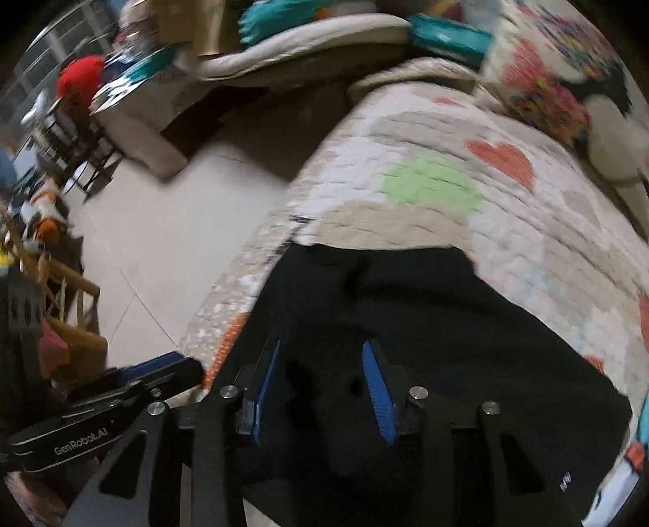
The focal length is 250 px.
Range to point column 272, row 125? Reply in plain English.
Relative to the camera, point column 272, row 125 sits at a depth of 85.2 cm.
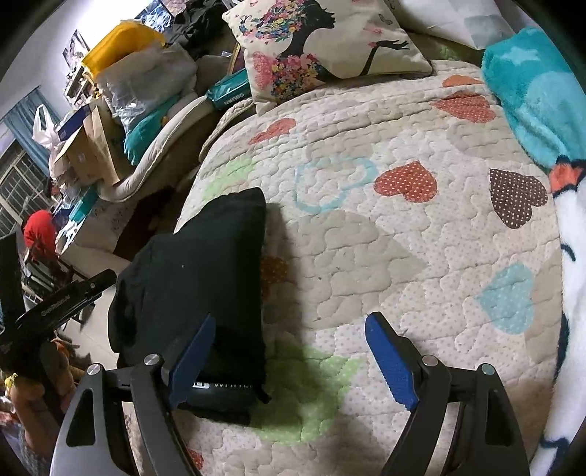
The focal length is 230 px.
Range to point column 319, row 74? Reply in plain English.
Relative to the camera, point column 319, row 74 sits at a depth of 31.8 cm.
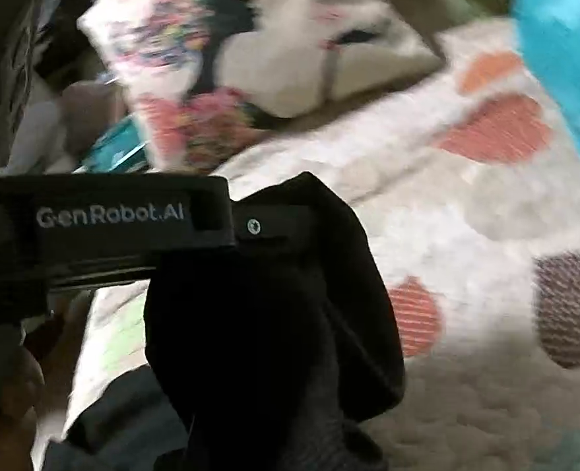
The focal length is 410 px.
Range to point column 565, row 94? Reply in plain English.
Relative to the camera, point column 565, row 94 sits at a depth of 20.4 cm.
